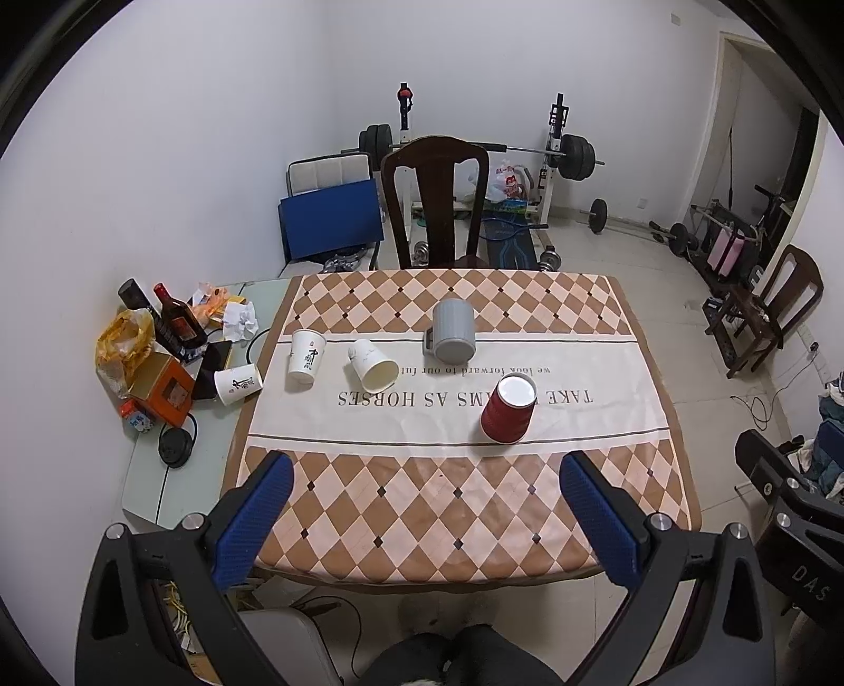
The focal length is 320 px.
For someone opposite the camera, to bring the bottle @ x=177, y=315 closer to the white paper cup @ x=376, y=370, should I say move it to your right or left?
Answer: Left
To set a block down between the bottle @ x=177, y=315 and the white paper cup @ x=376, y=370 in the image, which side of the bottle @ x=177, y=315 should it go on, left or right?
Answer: Right
